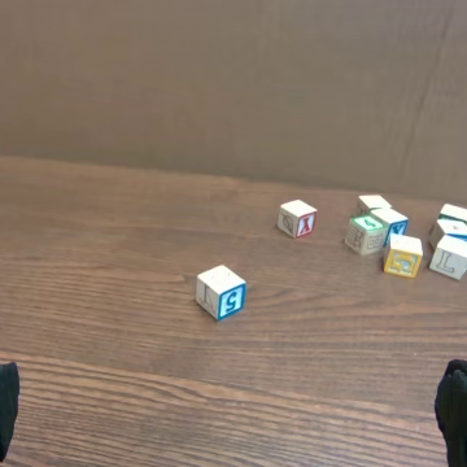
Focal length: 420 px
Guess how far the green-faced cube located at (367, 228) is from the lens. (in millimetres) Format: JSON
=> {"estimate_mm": 443}
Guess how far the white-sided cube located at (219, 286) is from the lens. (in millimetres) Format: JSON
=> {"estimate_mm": 348}
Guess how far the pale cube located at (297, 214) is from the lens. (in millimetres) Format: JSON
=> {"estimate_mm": 466}
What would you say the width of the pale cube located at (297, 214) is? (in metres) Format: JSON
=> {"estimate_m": 0.040}
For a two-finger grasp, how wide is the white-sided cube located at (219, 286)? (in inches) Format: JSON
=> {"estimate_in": 1.8}
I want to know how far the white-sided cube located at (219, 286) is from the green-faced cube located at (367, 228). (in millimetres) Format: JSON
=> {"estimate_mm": 190}
